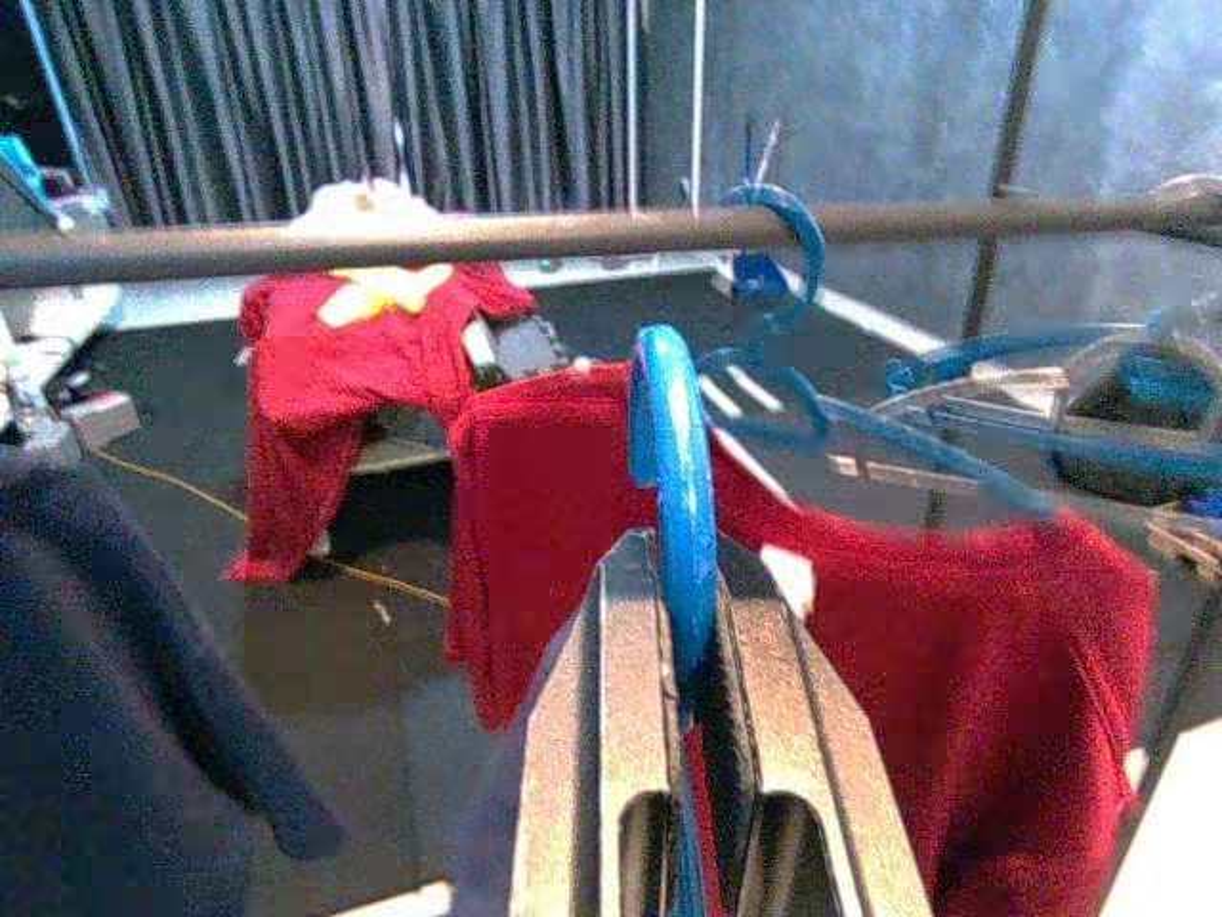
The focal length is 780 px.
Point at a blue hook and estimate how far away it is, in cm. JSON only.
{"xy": [669, 440], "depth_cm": 8.5}
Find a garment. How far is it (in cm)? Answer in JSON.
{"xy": [142, 765], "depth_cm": 42.5}
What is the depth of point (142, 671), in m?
0.429
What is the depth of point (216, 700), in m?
0.468
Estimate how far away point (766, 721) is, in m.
0.072
